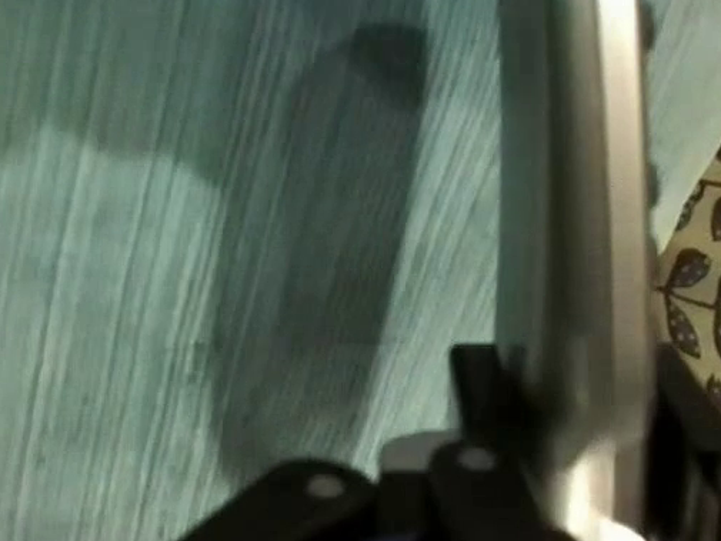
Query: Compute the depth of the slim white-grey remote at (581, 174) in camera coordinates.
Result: 138 mm.
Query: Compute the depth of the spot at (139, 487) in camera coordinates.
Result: 221 mm.
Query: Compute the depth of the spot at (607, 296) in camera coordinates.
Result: 139 mm.
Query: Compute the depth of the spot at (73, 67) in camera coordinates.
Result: 183 mm.
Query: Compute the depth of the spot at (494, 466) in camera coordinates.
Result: 124 mm.
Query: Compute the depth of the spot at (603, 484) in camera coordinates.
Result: 144 mm.
